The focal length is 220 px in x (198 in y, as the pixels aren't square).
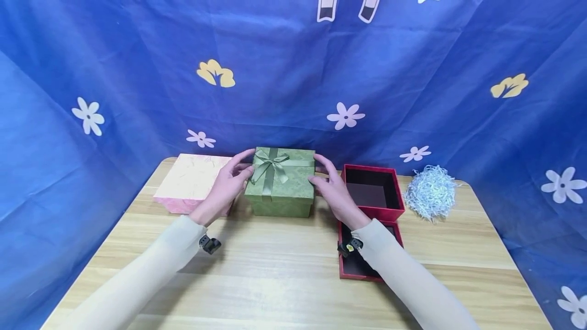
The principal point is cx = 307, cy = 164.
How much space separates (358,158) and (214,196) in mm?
416

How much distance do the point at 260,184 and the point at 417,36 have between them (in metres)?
0.424

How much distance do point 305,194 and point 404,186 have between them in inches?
15.65

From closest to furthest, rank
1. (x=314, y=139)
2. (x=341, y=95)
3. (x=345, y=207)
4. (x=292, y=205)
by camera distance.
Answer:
(x=345, y=207) < (x=341, y=95) < (x=292, y=205) < (x=314, y=139)

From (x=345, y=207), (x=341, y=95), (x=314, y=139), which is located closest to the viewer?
(x=345, y=207)

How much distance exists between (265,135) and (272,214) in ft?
0.758

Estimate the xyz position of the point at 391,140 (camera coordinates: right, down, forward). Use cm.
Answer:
(23.2, -7.3, 59.7)

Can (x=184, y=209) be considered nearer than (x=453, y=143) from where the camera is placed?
Yes

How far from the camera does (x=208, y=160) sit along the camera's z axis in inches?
22.02

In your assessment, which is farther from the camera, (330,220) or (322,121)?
(330,220)

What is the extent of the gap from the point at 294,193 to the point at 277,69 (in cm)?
27.9

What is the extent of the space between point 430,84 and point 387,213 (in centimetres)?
33.8

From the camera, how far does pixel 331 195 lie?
1.432ft

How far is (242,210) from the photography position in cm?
58.2

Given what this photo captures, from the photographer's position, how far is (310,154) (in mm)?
543

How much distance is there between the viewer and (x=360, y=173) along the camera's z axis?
62.9 centimetres

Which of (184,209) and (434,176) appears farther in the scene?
(434,176)

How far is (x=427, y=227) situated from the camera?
23.96 inches

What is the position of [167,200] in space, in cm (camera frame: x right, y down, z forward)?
(-32.0, 9.3, 49.6)

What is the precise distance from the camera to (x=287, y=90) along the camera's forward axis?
1.512 feet

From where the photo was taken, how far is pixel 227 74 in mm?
418

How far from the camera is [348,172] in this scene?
0.627 metres

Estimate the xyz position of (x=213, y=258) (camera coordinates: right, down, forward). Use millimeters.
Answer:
(-216, 241, 500)
